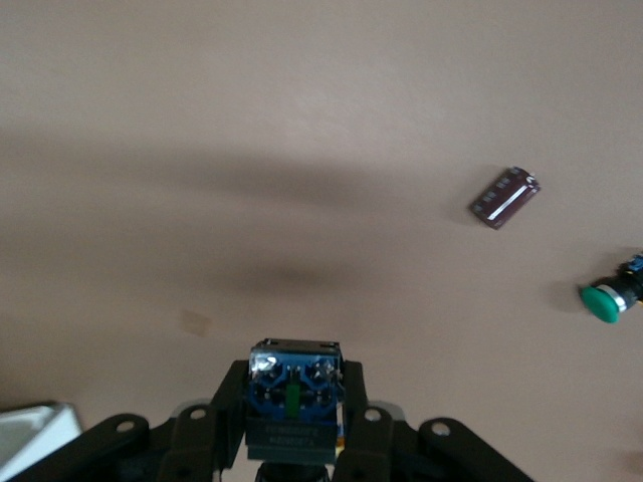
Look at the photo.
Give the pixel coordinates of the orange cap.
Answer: I can't tell, because I don't see any orange cap.
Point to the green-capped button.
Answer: column 606, row 301
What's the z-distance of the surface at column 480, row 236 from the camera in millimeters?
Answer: It's 365 mm away.
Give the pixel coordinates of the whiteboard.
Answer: I don't see any whiteboard in this image.
